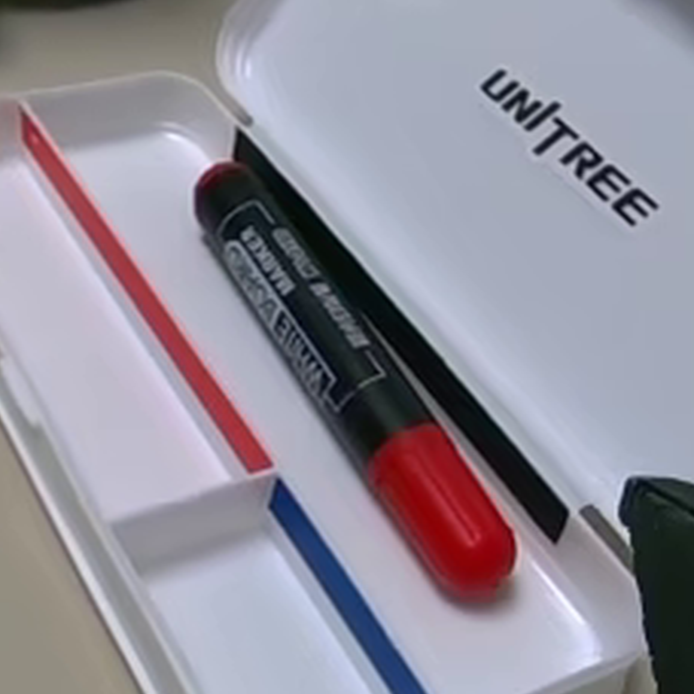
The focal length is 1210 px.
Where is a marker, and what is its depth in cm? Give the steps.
Location: (375, 412)
Edge pixels: (317, 405), (387, 356)
Span in pixels = √((387 - 317)² + (405 - 356)²) = 85 px
Physical span ≈ 1.7 cm
Depth = focal length · physical span / span in pixels = 1210 · 1.7 / 85 = 24.2 cm
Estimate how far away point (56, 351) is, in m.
0.25
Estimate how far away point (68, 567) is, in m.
0.22
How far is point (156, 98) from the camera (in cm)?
31.5
